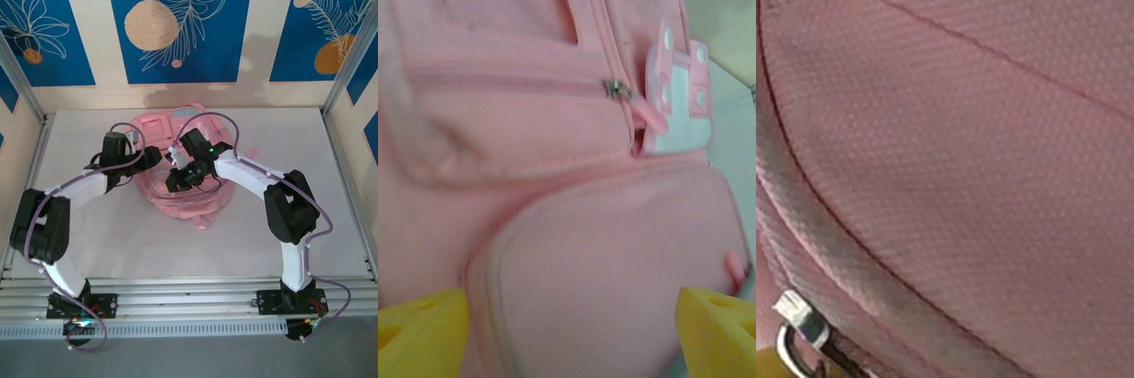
### Give the depth of the spot at [1107, 333] relative to the camera.
A: 53 millimetres
B: 34 millimetres
C: 82 millimetres
D: 22 millimetres
C

### Checking: how far is the metal slider at [803, 332] from my camera right now?
A: 84 millimetres
B: 51 millimetres
A

### Does the gap between the lens and the spot at [874, 318] exceed 170 millimetres?
A: No
B: Yes
A

### Work out how far the spot at [827, 304] is from the camera's viewpoint.
A: 84 millimetres
B: 128 millimetres
A

### Tell me the distance from the viewpoint to the spot at [1067, 51].
A: 81 millimetres
B: 44 millimetres
A

### does the spot at [959, 131] sit further than 50 millimetres away from the lens
A: Yes
B: No
A

